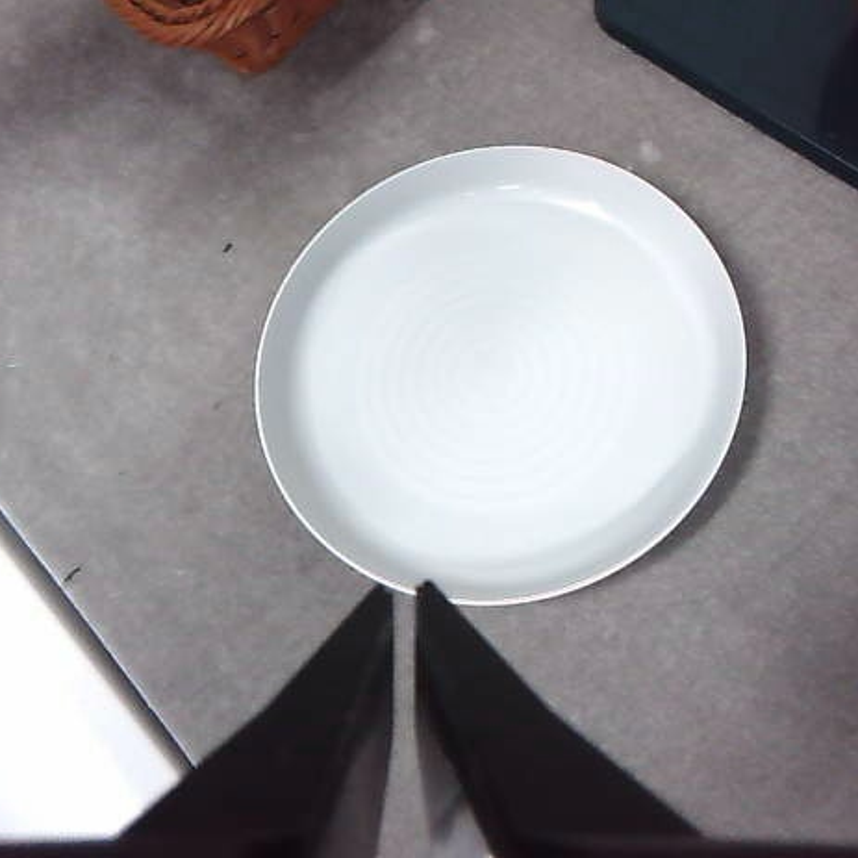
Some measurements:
How far do you reckon the plate at (x=503, y=356) is from the wicker basket at (x=247, y=15) in millimeters?
=> I'd say 176 millimetres.
The plate at (x=503, y=356): how wide in millimeters?
=> About 183 millimetres, judging by the image.
